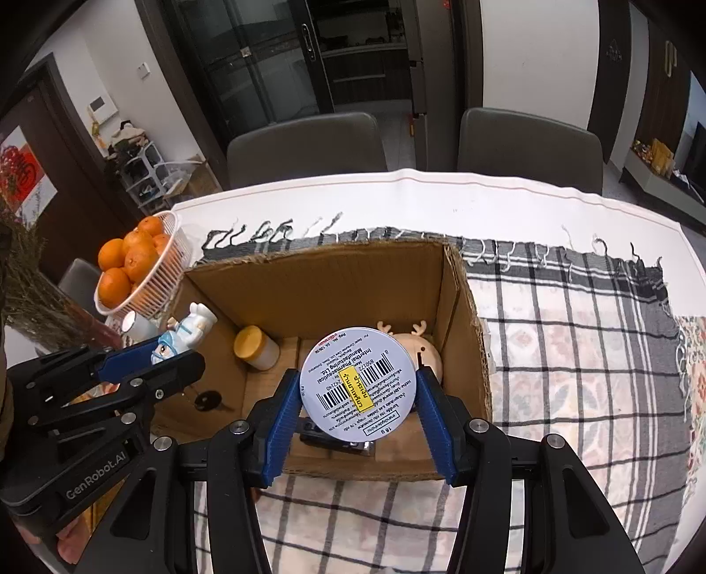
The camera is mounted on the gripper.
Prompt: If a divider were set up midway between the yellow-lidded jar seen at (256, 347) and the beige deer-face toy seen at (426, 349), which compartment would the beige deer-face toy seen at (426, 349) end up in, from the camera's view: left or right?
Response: Right.

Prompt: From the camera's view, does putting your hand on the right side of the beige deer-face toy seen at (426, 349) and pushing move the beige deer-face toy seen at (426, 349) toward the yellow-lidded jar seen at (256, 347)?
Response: Yes.

